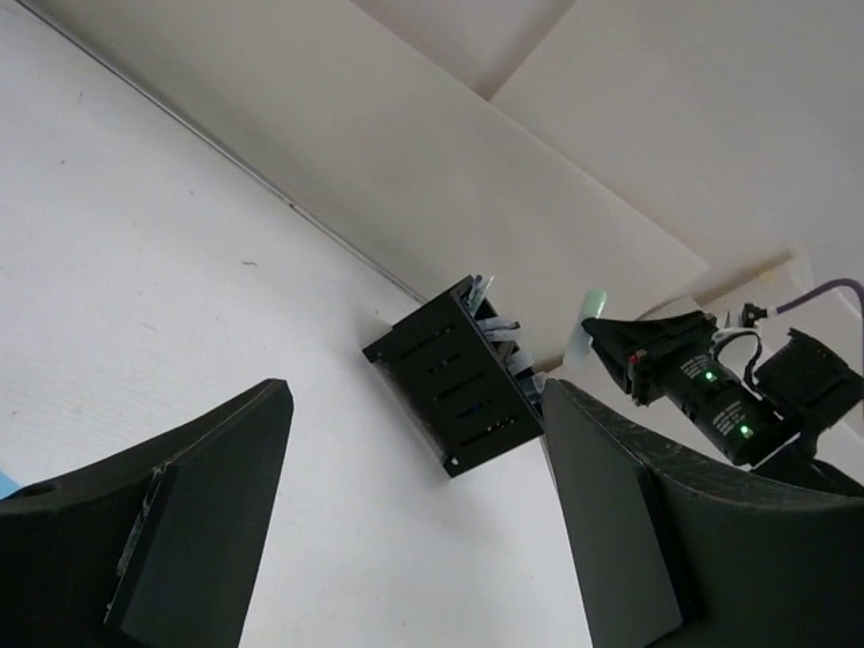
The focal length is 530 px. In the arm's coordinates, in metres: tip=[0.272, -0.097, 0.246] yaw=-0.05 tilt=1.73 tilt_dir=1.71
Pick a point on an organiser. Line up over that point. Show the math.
Organiser: pixel (451, 392)
Going straight down, the gripper lands at: (17, 636)
Gap right in the picture ≈ 0.251 m
Gap up in the picture ≈ 0.323 m
Picture right, in the arm's axes = (cos(yaw), sin(yaw)) = (cos(-0.05), sin(-0.05)) = (0.999, -0.050)
Picture up, in the arm's axes = (-sin(yaw), cos(yaw)) = (0.050, 0.999)
Move = gap right × picture right + gap up × picture up = 0.251 × (0.999, -0.050) + 0.323 × (0.050, 0.999) = (0.267, 0.310) m
New position = tip + move = (0.272, -0.097) + (0.267, 0.310) = (0.539, 0.213) m
Distance to move = √(0.267² + 0.310²) = 0.409 m
Lined up before the move (within 0.02 m)? 0.409 ≥ 0.02, so no
